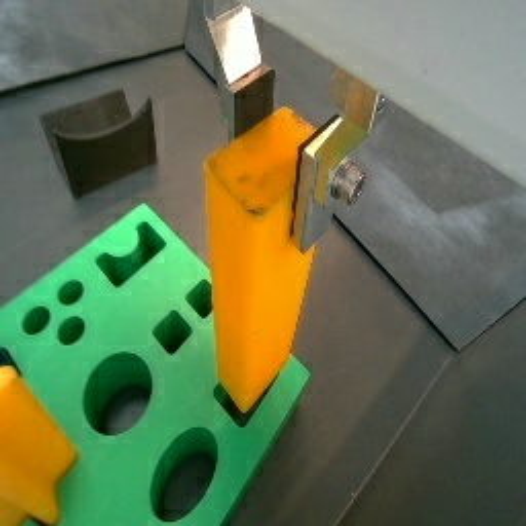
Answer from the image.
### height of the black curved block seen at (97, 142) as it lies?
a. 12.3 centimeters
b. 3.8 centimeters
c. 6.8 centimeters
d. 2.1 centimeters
c

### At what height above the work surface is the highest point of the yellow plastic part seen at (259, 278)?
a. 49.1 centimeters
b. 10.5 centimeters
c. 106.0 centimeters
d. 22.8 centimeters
d

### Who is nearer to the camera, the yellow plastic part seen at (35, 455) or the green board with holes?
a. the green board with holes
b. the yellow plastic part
b

